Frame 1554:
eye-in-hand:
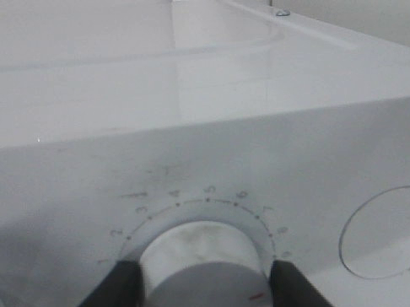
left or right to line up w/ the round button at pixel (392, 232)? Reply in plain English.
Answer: Right!
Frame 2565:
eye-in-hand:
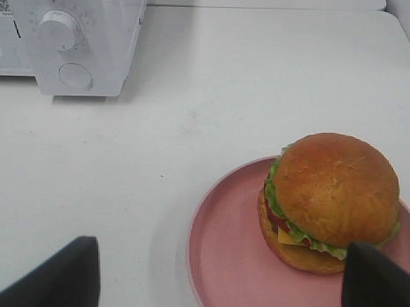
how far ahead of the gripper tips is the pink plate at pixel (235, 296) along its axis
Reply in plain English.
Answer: Roughly 18.6 centimetres.
